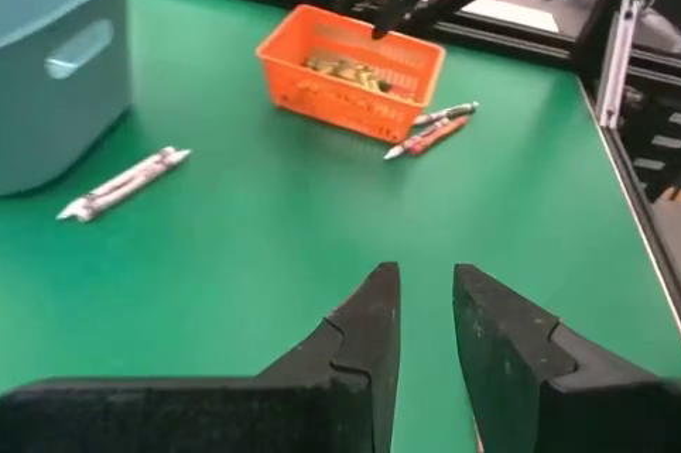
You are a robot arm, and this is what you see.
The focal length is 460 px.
what in-plane offset gets the end effector aligned with the teal bin located at (30,41) in the wrist cam view
Move the gripper 21cm to the left and 5cm up.
To get my fingers lined up with the orange basket located at (315,31), which way and how far do I move sideways?
Something like 8cm to the left.
From where this photo was taken, how far away is the orange basket located at (315,31)?
It's about 47cm away.
Find the gripper-frame vertical offset from the pointing axis to the orange basket located at (315,31).
Around 6cm up, I think.
